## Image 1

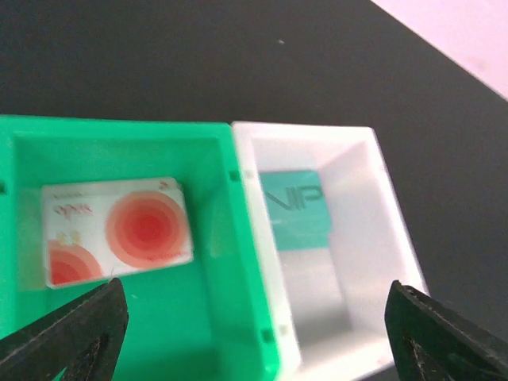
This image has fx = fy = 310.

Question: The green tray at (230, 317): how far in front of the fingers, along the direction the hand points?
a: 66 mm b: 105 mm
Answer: a

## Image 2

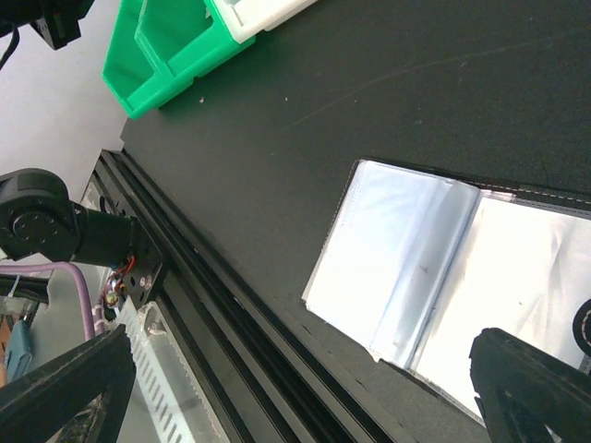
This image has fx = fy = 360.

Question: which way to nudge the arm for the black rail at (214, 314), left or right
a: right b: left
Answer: b

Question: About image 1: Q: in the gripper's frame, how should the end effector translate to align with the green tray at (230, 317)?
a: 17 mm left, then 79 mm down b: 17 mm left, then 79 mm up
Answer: a

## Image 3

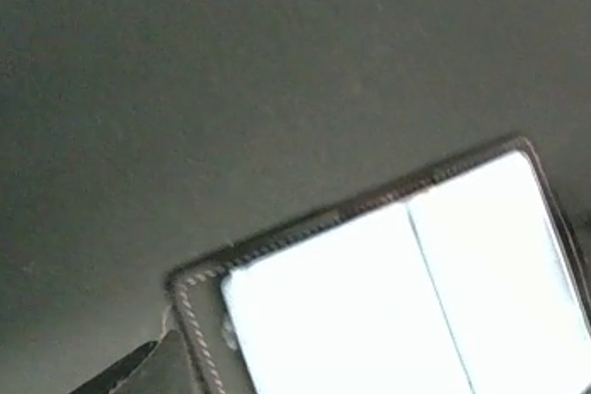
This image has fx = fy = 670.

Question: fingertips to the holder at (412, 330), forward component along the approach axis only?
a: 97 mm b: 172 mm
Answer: a

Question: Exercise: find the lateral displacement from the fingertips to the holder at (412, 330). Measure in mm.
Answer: 3 mm right

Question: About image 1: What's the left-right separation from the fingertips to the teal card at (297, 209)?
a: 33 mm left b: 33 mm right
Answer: b

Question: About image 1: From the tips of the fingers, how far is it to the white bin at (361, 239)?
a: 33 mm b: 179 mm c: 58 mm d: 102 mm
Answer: b

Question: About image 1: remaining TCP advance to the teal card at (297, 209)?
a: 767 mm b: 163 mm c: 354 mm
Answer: b

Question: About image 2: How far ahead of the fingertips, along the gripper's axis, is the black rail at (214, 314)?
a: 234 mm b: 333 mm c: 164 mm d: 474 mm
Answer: c

